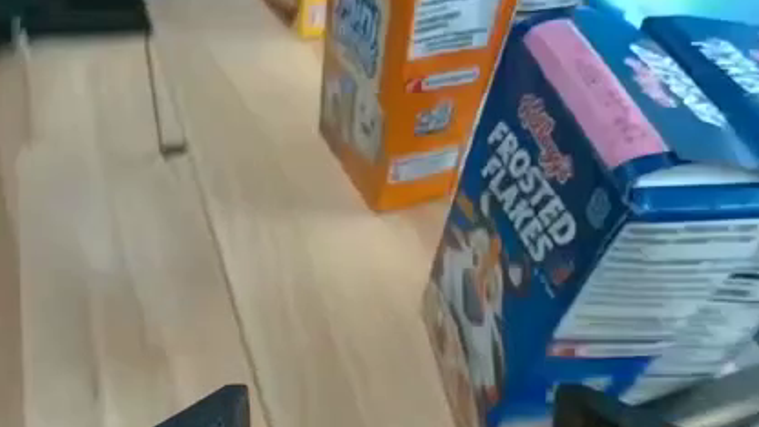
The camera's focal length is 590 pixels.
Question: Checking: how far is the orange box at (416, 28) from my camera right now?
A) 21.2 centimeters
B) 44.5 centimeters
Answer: A

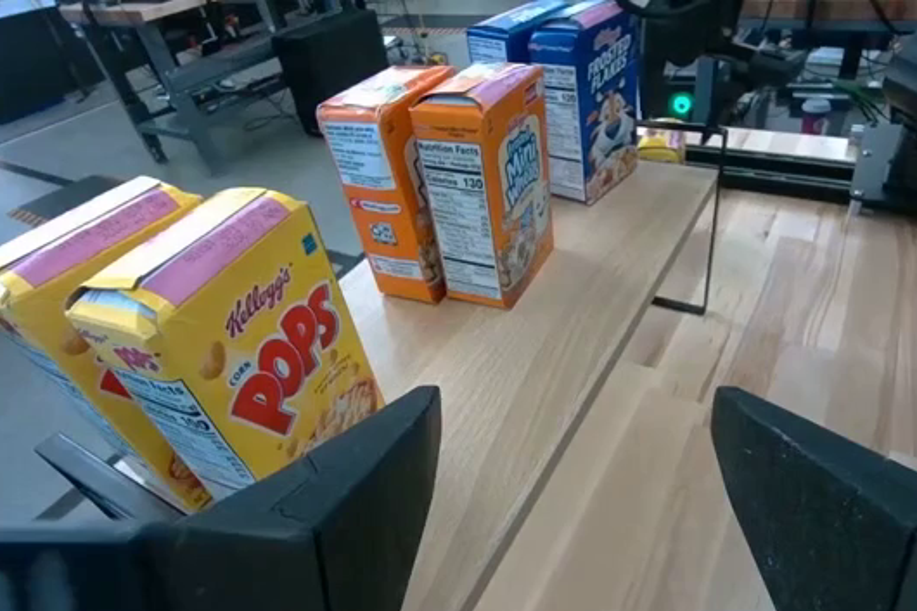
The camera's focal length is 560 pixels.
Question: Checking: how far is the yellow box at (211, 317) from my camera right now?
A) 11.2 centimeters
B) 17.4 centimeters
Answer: B

